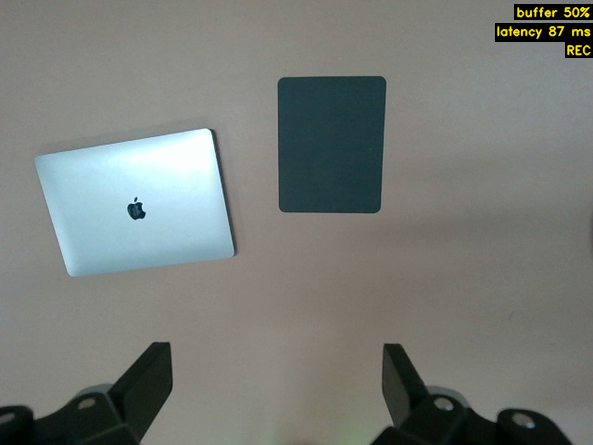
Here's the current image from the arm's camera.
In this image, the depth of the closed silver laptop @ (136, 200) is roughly 0.590 metres.
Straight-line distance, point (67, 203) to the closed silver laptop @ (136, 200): 0.123 metres.
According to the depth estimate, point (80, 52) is 0.552 metres from the camera.
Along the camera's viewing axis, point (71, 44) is 0.551 metres out.
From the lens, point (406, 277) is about 0.603 metres away.
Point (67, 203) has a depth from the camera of 0.599 metres.
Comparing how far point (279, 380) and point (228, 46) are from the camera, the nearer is point (228, 46).
